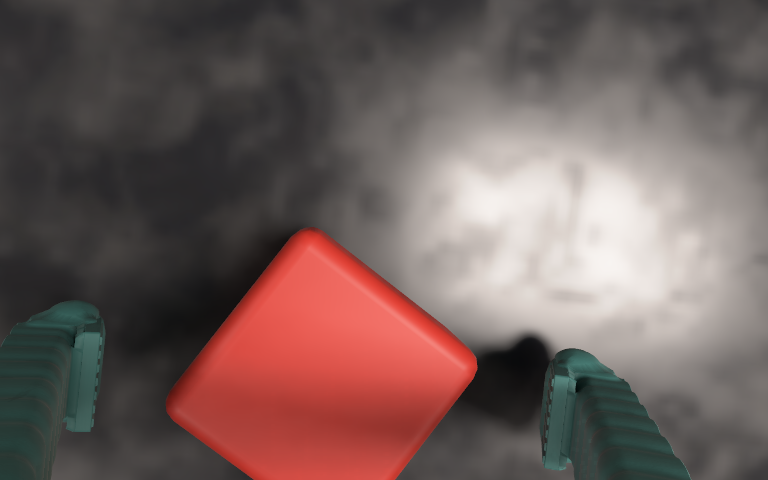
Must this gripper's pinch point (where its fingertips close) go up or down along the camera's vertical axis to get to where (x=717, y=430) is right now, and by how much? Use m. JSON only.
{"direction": "down", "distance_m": 0.035}

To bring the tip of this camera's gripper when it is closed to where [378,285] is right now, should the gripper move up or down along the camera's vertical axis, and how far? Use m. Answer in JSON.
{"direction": "up", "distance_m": 0.044}

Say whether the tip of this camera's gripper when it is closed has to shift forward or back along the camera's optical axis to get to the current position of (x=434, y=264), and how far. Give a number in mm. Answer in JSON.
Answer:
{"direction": "forward", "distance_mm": 25}

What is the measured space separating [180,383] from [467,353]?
10.9 cm

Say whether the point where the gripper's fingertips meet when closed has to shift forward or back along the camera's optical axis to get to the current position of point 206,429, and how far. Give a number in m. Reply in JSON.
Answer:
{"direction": "back", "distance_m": 0.051}

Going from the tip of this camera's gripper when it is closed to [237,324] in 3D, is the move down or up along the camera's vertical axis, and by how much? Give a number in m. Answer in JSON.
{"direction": "up", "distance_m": 0.030}

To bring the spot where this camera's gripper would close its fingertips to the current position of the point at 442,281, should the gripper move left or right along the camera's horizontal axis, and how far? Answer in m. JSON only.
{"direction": "right", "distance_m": 0.053}

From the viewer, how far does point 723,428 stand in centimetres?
33.6

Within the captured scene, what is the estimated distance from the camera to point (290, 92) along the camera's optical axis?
31.2 centimetres

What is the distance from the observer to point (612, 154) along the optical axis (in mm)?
326

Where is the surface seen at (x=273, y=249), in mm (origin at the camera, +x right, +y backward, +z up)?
(-52, -314, -4)

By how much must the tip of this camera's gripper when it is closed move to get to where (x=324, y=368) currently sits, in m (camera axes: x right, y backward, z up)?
(0.002, 0.048, 0.013)

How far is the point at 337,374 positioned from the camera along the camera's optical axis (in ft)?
0.813

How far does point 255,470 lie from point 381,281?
0.085m

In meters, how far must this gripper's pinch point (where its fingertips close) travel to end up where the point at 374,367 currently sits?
0.053

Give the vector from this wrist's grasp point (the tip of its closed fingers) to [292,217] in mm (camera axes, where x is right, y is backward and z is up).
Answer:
(-19, -18, 72)

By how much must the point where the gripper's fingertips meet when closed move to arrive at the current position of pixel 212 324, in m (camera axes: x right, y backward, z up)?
(-0.056, -0.017, 0.021)

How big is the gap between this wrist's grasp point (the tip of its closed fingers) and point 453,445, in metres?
0.076

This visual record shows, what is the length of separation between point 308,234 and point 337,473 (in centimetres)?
9.1

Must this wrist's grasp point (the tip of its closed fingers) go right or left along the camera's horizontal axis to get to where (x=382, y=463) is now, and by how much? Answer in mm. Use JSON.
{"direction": "right", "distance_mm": 24}
